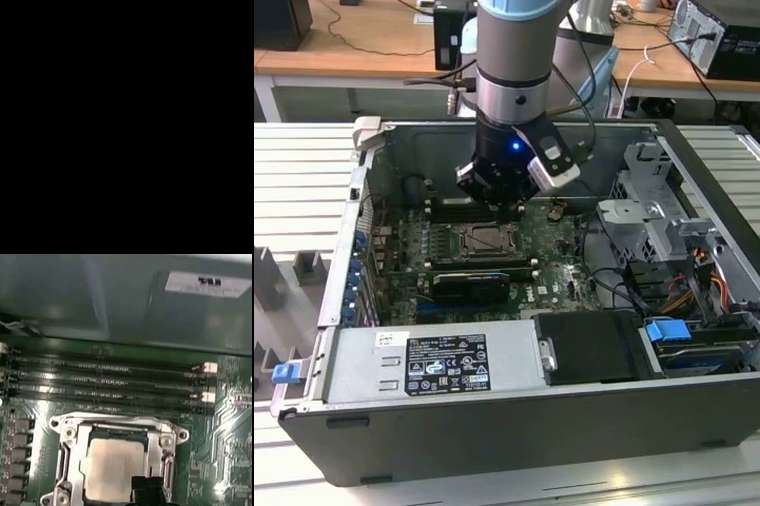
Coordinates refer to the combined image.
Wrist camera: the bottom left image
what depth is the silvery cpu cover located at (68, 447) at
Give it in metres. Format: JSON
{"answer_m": 0.205}
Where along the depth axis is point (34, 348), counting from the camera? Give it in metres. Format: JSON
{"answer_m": 0.213}
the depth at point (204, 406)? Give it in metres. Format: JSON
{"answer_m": 0.202}
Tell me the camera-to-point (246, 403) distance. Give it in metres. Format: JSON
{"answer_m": 0.213}
